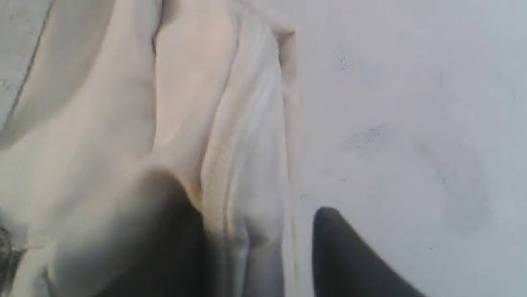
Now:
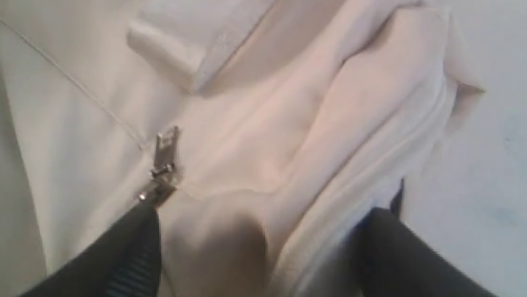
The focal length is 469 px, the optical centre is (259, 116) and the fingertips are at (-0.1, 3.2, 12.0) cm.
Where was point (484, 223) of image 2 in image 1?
[366, 150]
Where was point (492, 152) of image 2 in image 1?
[336, 85]
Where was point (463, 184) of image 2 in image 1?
[331, 127]
